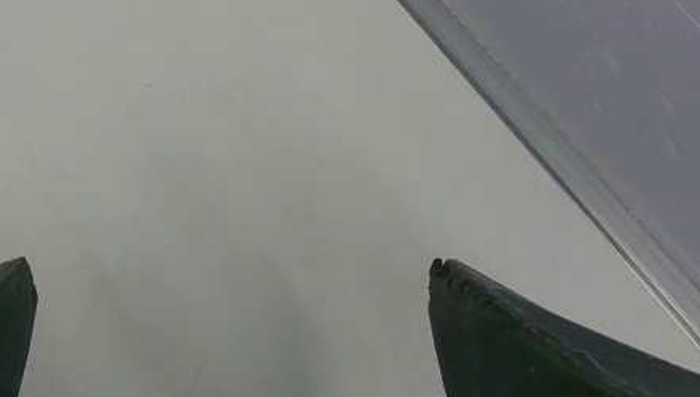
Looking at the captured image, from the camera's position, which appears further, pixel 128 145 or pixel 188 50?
pixel 188 50

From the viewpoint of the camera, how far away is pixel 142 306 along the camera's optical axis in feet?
0.65

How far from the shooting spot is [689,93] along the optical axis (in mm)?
297

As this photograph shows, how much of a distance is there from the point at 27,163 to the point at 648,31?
24.4 cm

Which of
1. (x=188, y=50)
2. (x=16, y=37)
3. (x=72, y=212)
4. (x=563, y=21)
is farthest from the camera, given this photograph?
(x=563, y=21)

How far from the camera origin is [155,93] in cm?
23.3

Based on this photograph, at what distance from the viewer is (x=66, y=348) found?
0.603 ft

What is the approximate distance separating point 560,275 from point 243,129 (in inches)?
4.81

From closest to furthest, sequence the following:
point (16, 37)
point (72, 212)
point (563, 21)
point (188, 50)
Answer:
1. point (72, 212)
2. point (16, 37)
3. point (188, 50)
4. point (563, 21)

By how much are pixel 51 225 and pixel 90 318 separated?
32mm

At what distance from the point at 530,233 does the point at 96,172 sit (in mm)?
154

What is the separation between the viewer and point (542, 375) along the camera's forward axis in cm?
10.0

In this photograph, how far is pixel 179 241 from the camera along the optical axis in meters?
0.21

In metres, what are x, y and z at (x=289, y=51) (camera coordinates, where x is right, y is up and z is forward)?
(-0.024, 0.056, 0.262)

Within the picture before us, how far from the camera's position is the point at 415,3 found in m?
0.33

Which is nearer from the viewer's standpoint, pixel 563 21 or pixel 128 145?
pixel 128 145

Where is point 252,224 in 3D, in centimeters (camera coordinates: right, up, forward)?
(-3.2, -0.8, 22.3)

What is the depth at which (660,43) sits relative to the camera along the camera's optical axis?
0.30 m

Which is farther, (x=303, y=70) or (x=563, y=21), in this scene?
(x=563, y=21)

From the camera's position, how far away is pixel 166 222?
21.2 cm

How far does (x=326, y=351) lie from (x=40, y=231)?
0.308 ft

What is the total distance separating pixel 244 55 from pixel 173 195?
0.218 feet

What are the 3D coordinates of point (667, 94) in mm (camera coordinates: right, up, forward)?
(127, 42, 304)
